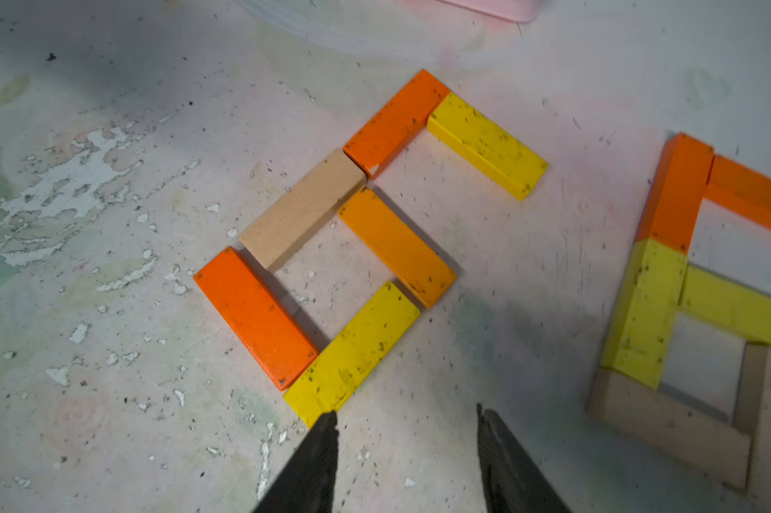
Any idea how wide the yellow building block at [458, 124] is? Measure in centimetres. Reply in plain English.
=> Side to side, the width of the yellow building block at [458, 124] is about 3.3 cm.
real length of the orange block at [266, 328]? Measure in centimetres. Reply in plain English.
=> The longest side of the orange block at [266, 328] is approximately 9.0 cm.
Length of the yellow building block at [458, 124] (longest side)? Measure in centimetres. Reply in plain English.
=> The span of the yellow building block at [458, 124] along its longest direction is 8.9 cm.
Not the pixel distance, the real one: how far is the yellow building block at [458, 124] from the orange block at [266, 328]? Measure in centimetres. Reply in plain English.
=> From the yellow building block at [458, 124] to the orange block at [266, 328] it is 18.8 cm.
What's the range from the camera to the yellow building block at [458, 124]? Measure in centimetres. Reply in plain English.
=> Along the camera's viewing axis, the yellow building block at [458, 124] is 23.0 cm out.
